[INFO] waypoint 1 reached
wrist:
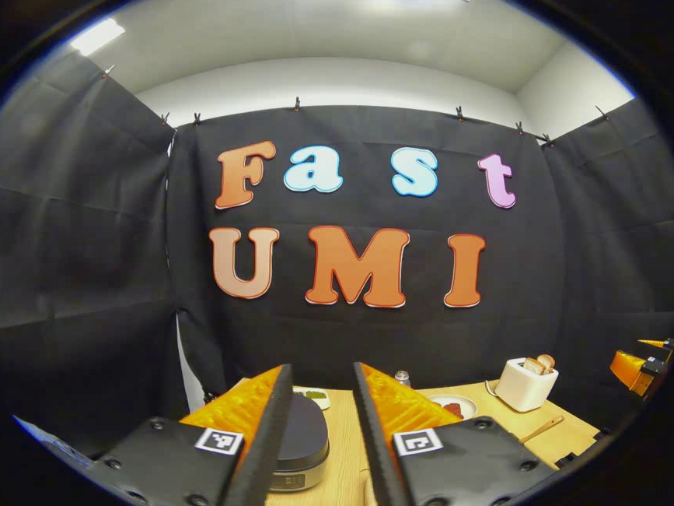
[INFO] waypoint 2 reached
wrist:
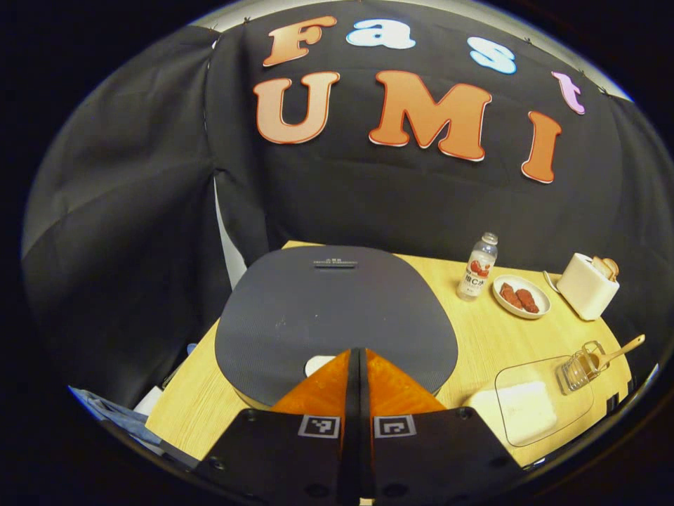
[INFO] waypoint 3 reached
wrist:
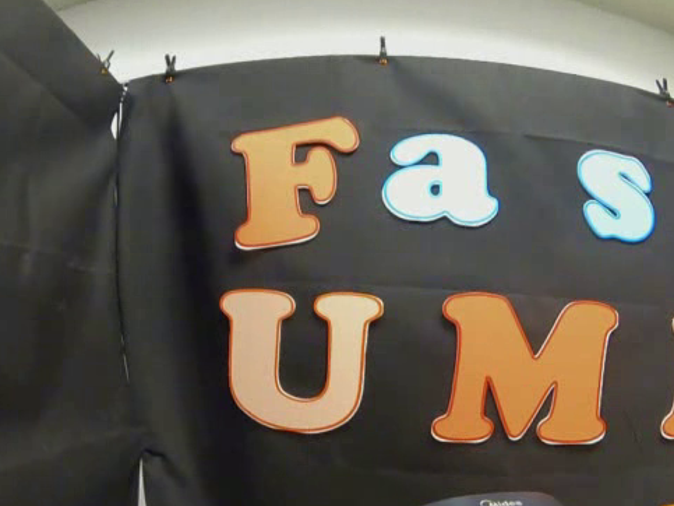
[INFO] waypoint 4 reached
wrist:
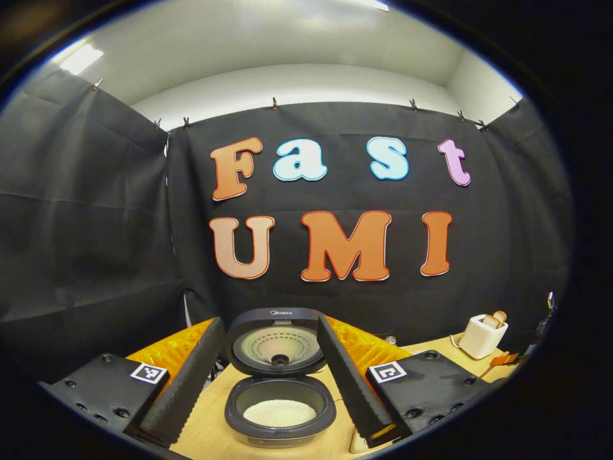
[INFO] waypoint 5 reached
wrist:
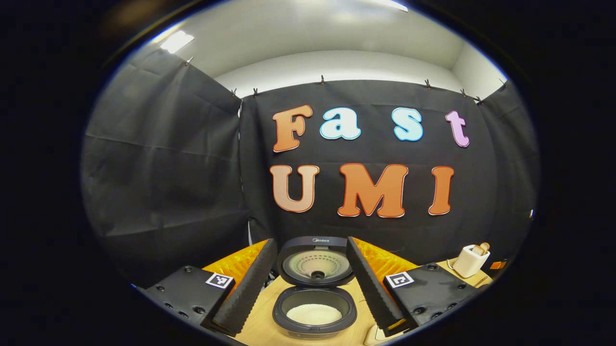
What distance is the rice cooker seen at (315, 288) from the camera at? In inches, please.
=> about 14.4 in
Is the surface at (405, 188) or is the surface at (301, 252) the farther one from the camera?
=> the surface at (405, 188)
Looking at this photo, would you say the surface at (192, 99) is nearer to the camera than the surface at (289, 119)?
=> yes
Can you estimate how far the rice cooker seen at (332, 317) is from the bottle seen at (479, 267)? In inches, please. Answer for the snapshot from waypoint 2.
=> about 16.6 in
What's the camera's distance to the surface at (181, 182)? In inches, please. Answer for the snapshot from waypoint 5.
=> about 21.6 in
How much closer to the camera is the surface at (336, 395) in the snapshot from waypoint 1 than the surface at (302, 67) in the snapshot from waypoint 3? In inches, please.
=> 10.2 in
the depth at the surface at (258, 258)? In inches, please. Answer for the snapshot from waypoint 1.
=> about 35.8 in
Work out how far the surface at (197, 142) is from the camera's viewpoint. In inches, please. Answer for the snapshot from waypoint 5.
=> about 26.2 in
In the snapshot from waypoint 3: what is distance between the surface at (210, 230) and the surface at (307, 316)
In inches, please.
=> about 11.9 in
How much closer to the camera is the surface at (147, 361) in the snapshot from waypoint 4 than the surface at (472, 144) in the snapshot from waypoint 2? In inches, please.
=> 17.3 in
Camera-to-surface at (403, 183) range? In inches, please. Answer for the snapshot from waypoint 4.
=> about 31.3 in
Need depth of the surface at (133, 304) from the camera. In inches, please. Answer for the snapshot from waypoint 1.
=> about 26.7 in
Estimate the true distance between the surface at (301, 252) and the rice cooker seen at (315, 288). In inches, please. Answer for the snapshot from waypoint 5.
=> about 8.1 in
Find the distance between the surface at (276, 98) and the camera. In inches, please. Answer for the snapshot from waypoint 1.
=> about 39.2 in
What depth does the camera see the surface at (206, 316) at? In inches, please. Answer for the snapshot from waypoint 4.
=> about 35.2 in
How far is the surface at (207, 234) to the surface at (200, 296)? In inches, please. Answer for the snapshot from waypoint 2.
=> about 11.5 in
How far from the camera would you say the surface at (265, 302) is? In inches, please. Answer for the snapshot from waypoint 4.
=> about 32.7 in
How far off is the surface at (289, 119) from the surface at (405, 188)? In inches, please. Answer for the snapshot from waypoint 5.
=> about 32.6 in
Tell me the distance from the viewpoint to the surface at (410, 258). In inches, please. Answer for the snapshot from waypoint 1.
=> about 34.3 in
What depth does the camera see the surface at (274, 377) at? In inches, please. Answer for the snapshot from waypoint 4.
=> about 14.3 in
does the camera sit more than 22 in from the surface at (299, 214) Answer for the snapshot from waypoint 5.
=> yes
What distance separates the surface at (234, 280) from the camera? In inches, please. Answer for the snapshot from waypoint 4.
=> about 33.8 in
